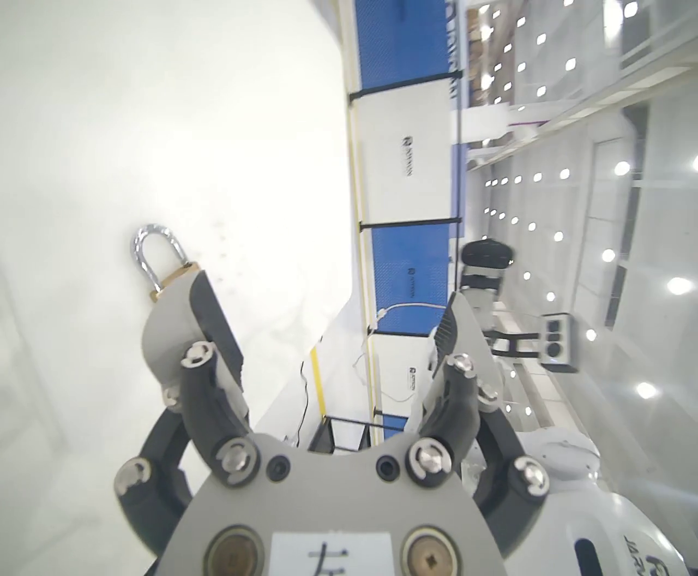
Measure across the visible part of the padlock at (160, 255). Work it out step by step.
Real size: about 3.5 cm
Opposite edges: (141, 270), (178, 242)
Apparent size = sqrt((178 - 141)^2 + (270 - 242)^2) = 46 px
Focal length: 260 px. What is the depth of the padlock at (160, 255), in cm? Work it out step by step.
Distance = focal length * real size / apparent size = 260 * 3.5 / 46 = 19.8 cm
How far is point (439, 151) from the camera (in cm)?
264.5
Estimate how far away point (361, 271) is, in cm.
345.5
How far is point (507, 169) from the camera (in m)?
8.350
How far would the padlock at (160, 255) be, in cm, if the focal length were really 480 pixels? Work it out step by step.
Distance = focal length * real size / apparent size = 480 * 3.5 / 46 = 36.5 cm
